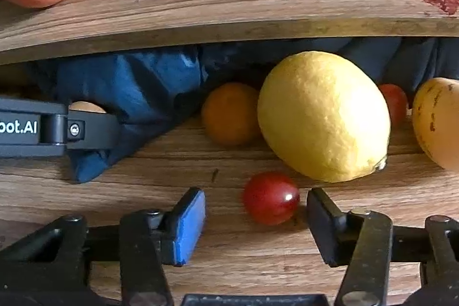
Q1. Someone sharing the camera's viewpoint is told to glance toward the lemon. With 12 o'clock straight ahead, should they glance nearer 3 o'clock or 9 o'clock?
1. 9 o'clock 2. 3 o'clock
A1. 2

Q2. If the image is read out row by row starting from the top, is the lemon reached before the red cherry tomato located at (x=270, y=194)?
1. yes 2. no
A2. 1

Q3. In photo terms, if a rope tied to the lemon is pulled rightwards, does the lemon move toward the centre or away from the centre?
1. away from the centre 2. toward the centre
A3. 1

